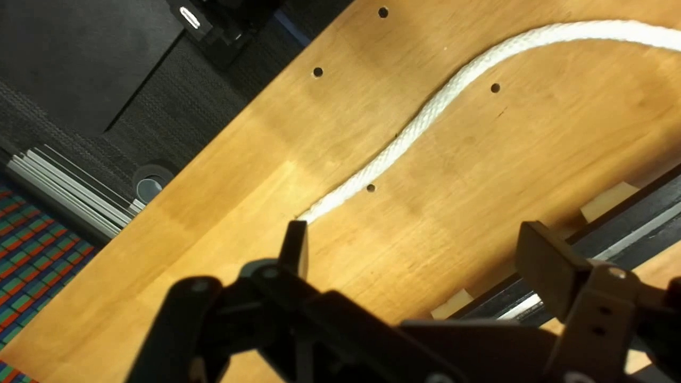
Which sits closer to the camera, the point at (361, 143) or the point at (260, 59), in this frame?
The point at (361, 143).
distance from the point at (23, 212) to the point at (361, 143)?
Roughly 109.6 cm.
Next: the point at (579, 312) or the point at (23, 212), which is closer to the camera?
The point at (579, 312).
